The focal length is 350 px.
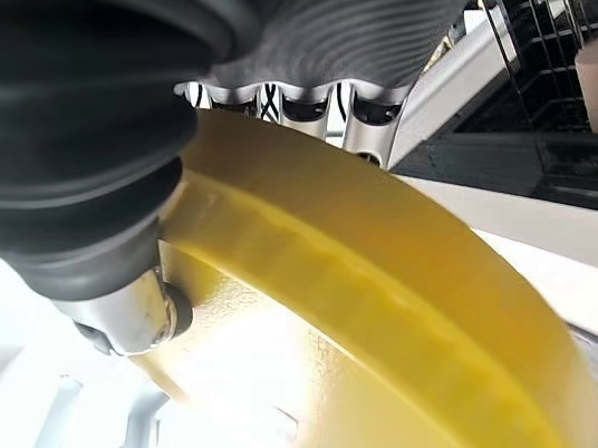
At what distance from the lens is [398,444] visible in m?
0.105

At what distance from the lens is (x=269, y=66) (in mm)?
97

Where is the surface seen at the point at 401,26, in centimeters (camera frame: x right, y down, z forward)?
(2.2, -4.2, 8.0)

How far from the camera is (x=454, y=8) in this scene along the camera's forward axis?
8.0 centimetres

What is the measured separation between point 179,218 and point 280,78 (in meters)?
0.050

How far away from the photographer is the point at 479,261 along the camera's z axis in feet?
0.343

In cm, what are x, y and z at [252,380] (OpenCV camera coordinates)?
(-1.9, 6.5, 14.1)

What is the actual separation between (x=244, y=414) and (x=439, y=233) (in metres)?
0.131

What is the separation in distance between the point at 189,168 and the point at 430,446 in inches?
3.89

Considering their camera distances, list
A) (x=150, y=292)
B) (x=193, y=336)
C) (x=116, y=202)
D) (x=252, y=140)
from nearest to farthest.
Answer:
1. (x=116, y=202)
2. (x=150, y=292)
3. (x=252, y=140)
4. (x=193, y=336)

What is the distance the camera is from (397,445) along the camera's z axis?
0.106m

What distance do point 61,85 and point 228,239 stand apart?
5.6 cm

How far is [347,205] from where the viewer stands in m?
0.099

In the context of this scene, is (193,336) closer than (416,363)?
No

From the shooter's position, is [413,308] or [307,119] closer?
[413,308]

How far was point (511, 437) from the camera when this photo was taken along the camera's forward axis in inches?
3.51

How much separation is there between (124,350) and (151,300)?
0.020 metres

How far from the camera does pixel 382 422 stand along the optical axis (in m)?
0.101

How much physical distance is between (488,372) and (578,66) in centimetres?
48.3

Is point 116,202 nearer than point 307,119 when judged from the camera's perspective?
Yes

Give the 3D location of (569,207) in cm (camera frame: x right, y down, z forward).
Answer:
(21.2, -1.2, 29.9)

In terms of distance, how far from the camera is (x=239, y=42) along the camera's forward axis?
0.064m

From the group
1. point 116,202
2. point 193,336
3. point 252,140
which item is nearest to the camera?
point 116,202
